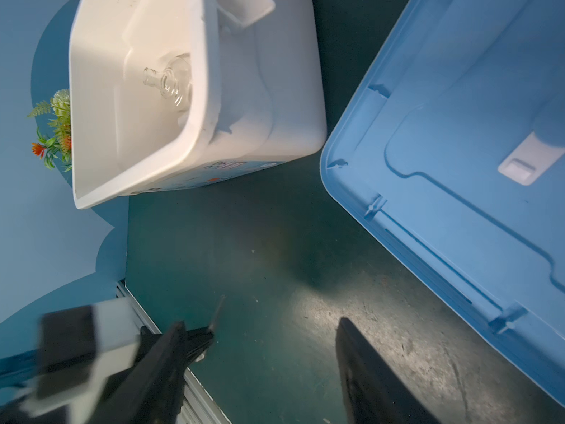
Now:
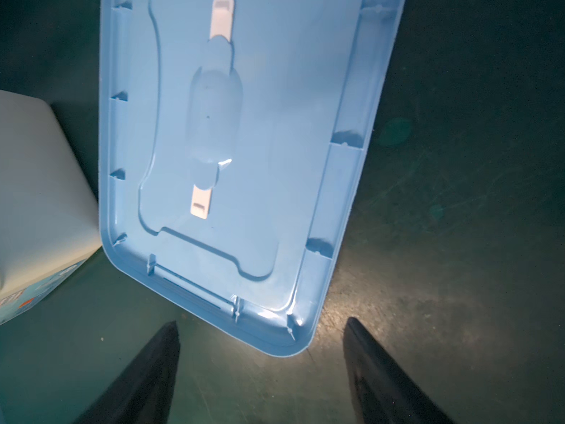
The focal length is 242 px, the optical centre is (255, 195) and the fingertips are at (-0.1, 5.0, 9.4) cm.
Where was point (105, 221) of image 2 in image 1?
[334, 137]
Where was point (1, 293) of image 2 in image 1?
[249, 153]
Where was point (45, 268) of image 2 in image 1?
[277, 150]
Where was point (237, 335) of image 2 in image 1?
[499, 349]
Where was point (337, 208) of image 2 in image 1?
out of view
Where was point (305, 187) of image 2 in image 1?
out of view
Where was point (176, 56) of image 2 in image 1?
out of view
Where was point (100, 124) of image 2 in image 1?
[393, 29]
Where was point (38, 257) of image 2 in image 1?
[287, 141]
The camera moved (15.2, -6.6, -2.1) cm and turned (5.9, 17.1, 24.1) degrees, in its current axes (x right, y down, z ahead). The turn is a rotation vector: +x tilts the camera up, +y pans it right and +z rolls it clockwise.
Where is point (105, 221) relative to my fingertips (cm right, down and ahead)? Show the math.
In image 1: (334, 137)
Lens distortion: small
With the camera's turn undone = (334, 137) rotated by (-5.9, -17.1, -24.1) degrees = (237, 153)
Parallax in x = 237 - 105 = 132 px
Pixels from centre = 237 - 255 = -18 px
Depth = (focal length * move right - pixels from centre * move ahead) / parallax = (242 * 15.2 - (-18) * (-2.1)) / 132 = (3678.4 - 37.8) / 132 = 3640.6 / 132 = 27.6 cm
Right of the camera: about -17.2 cm
Down from the camera: about 2.8 cm
From the fingertips = (right, down, depth) - fingertips = (-17.2, 2.8, 27.6) - (-0.1, 5.0, 9.4) = (-17.1, -2.2, 18.2) cm
Between the fingers? no
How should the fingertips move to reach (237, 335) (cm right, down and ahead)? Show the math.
In image 1: (499, 349)
Lens distortion: small
With the camera's turn undone = (499, 349) rotated by (-5.9, -17.1, -24.1) degrees = (427, 263)
Parallax in x = 427 - 237 = 190 px
Pixels from centre = 427 - 255 = 172 px
Depth = (focal length * move right - pixels from centre * move ahead) / parallax = (242 * 15.2 - 172 * (-2.1)) / 190 = (3678.4 - (-361.2)) / 190 = 4039.6 / 190 = 21.3 cm
Right of the camera: about -1.6 cm
Down from the camera: about 11.6 cm
From the fingertips = (right, down, depth) - fingertips = (-1.6, 11.6, 21.3) - (-0.1, 5.0, 9.4) = (-1.5, 6.6, 11.9) cm
Between the fingers? no
